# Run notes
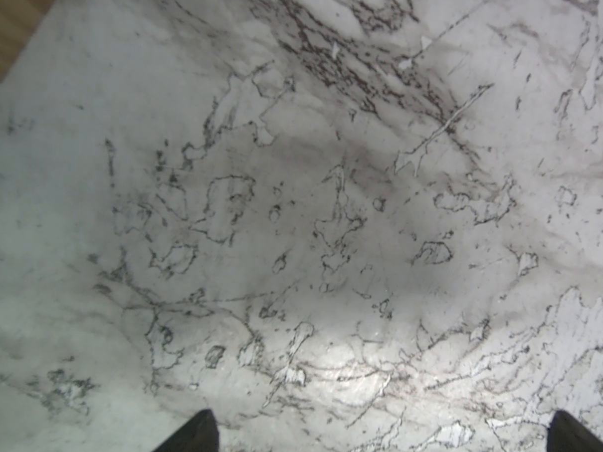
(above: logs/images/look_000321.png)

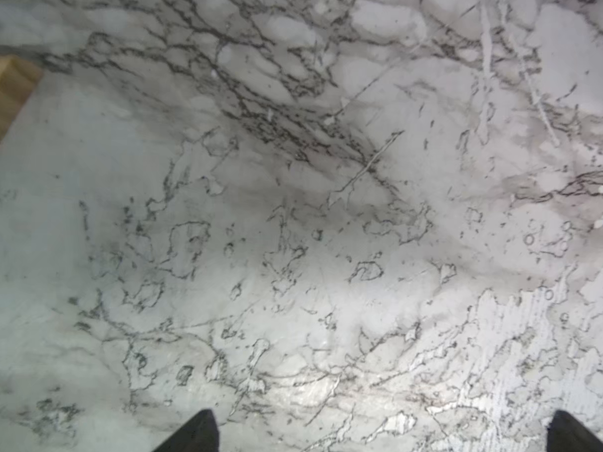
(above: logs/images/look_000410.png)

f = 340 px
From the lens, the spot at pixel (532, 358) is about 15 cm away.
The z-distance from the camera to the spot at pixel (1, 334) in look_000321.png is 14 cm.
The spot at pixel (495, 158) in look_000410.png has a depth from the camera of 14 cm.
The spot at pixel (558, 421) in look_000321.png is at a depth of 7 cm.
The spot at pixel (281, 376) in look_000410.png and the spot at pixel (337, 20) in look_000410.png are 15 cm apart.
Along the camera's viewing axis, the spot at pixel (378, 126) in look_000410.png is 15 cm out.
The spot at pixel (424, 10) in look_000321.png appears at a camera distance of 11 cm.
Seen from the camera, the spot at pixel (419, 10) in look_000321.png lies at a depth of 11 cm.
